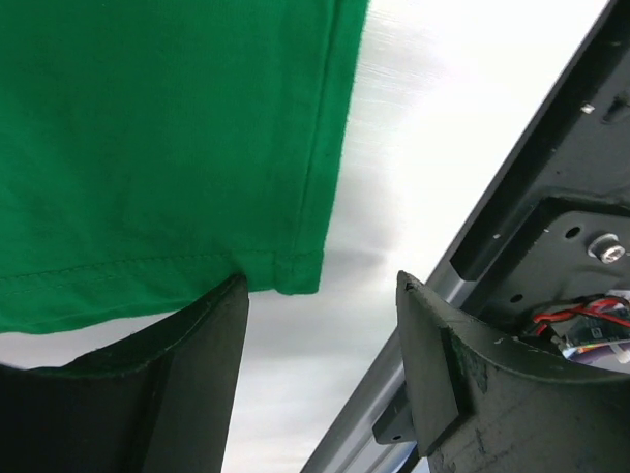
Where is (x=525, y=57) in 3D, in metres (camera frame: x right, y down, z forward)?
(0.062, -0.053, 0.117)

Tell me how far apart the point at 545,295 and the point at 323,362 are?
0.114m

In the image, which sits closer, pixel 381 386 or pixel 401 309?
pixel 401 309

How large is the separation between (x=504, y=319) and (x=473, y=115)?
116 mm

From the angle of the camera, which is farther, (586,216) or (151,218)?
(586,216)

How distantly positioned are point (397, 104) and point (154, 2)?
0.068 metres

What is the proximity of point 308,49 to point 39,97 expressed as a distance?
0.066m

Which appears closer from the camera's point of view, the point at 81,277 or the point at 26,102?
the point at 26,102

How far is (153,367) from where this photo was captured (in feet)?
0.223

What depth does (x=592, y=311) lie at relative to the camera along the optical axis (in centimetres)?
21.2

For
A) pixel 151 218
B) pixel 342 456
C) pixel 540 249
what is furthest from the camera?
pixel 342 456

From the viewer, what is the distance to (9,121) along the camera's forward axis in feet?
0.318

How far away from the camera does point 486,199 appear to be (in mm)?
160

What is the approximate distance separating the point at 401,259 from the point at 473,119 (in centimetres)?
6.2

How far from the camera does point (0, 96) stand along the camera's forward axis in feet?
0.304

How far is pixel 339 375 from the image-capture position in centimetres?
21.9

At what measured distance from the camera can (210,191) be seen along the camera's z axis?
0.400ft

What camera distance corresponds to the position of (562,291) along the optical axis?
19.5 cm

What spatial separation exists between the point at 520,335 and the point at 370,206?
0.388 feet

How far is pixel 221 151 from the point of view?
0.374 feet

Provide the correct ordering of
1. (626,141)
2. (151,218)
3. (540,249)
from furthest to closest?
(540,249)
(626,141)
(151,218)

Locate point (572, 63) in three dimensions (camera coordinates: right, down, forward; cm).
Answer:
(8.1, -5.4, 12.4)

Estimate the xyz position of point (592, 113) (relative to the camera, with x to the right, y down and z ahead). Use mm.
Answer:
(93, -41, 133)
